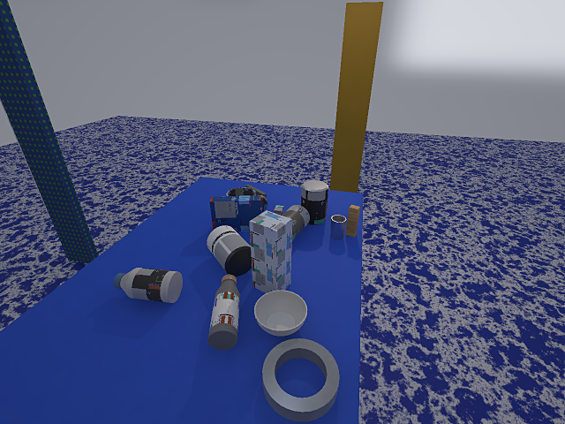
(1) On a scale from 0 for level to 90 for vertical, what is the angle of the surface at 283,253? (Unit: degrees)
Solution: 90
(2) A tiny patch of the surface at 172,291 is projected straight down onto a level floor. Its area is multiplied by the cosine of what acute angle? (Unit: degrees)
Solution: 90
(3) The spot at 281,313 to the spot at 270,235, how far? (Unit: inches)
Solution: 5.9
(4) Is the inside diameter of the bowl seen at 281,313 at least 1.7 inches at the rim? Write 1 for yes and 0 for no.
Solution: 1
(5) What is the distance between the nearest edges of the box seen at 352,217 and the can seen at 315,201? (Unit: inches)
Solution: 2.9
